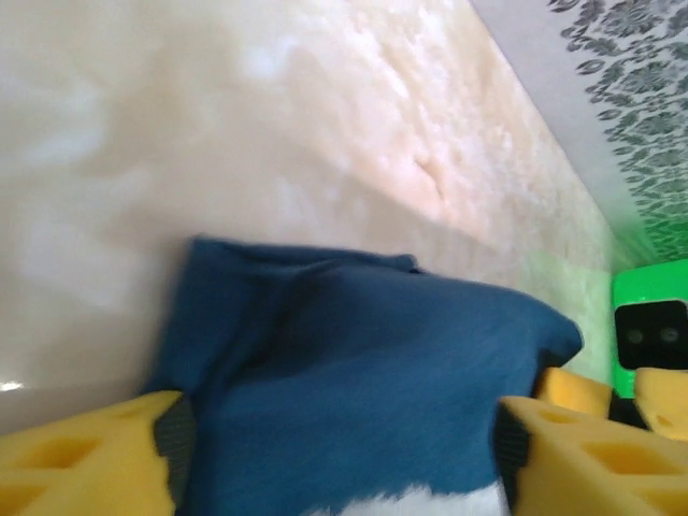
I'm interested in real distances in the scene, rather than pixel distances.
The straight-line distance between the spot at pixel (625,120) and the spot at pixel (349,318) is 306 millimetres.
The camera sees the spot at pixel (676,116) at a depth of 300 millimetres.
Checking the spot at pixel (273,499) against the spot at pixel (348,108), the one with less depth is the spot at pixel (273,499).
